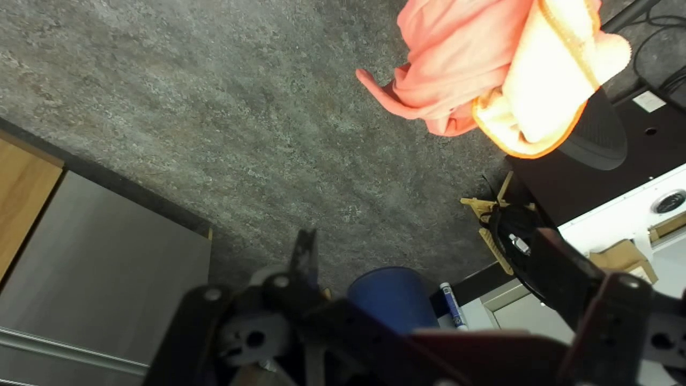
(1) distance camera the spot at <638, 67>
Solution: Approx. 1.66 metres
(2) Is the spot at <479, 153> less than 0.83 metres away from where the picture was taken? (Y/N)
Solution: N
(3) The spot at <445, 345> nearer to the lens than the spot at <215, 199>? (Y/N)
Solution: Y
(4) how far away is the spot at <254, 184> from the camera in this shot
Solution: Approx. 1.80 metres
